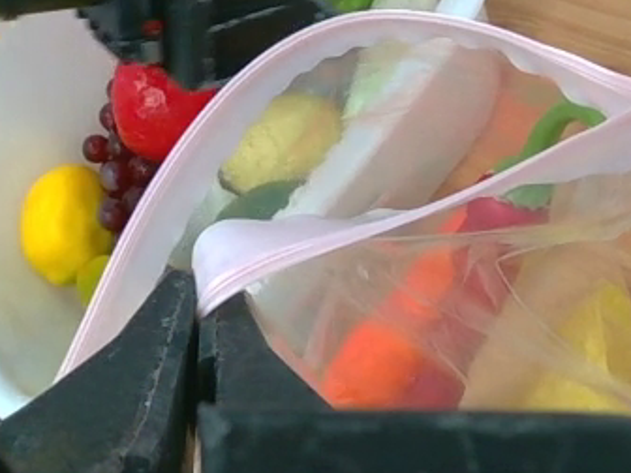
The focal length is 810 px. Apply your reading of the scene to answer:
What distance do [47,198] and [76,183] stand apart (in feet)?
0.069

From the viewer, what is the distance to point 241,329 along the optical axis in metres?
0.116

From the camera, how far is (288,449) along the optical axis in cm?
3.4

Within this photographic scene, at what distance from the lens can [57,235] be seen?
1.677 ft

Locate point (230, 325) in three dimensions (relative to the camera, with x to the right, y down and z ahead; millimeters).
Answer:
(-13, 13, 117)

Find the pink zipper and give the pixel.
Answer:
[575, 139]

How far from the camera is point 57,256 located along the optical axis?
512 millimetres

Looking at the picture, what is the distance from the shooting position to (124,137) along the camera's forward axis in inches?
19.19

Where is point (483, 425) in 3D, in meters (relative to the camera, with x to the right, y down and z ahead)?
(0.007, 0.008, 0.036)

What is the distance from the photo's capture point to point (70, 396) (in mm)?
89

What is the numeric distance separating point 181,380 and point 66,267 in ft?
1.441

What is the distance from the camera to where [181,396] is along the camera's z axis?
0.099m

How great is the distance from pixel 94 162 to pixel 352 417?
1.833ft

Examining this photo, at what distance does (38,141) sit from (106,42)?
0.764 ft

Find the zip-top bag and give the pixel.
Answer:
(611, 293)

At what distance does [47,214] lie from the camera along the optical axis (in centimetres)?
51.5
